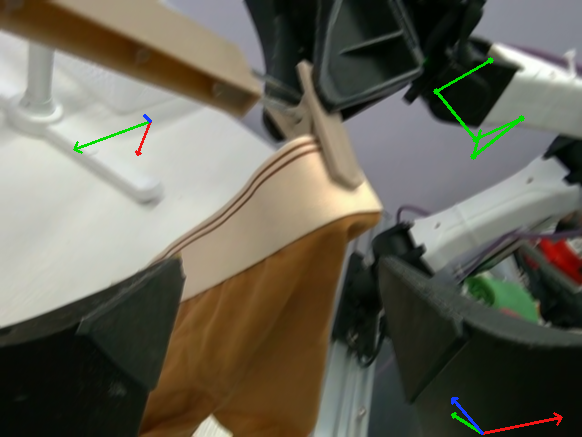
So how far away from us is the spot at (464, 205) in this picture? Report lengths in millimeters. Maybe 463 millimeters.
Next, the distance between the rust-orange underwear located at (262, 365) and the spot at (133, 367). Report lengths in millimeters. My estimate is 81 millimeters.
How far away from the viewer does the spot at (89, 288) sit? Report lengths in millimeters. It's about 368 millimeters away.
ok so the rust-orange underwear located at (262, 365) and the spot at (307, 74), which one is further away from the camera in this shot My answer is the rust-orange underwear located at (262, 365).
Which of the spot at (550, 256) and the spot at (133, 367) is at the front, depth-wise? The closer one is the spot at (133, 367).
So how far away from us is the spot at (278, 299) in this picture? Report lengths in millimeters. Somewhere near 145 millimeters.
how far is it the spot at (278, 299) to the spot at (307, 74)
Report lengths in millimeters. That's roughly 92 millimeters.
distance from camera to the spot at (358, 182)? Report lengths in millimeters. Roughly 139 millimeters.
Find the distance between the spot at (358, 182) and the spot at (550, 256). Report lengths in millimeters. Close to 1486 millimeters.
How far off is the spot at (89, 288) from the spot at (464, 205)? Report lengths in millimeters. About 455 millimeters, straight-line.
